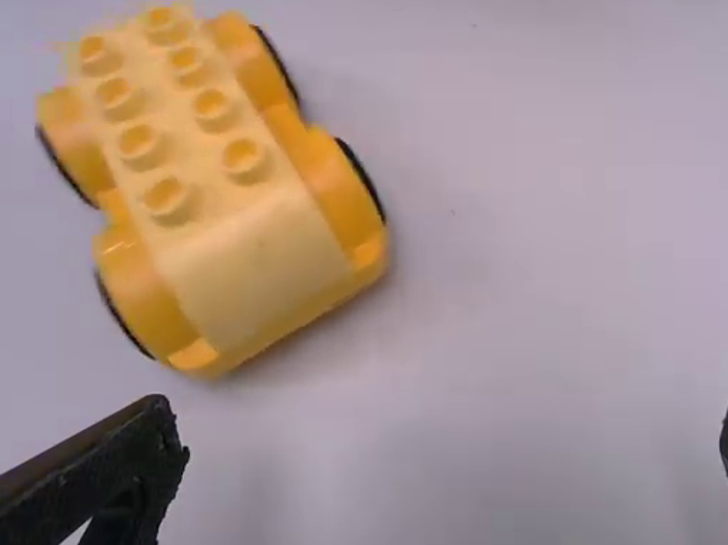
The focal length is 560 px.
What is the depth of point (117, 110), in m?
0.12
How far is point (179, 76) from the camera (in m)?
0.12
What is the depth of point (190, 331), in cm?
11.7
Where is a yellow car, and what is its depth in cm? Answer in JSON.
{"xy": [247, 227], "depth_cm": 11.2}
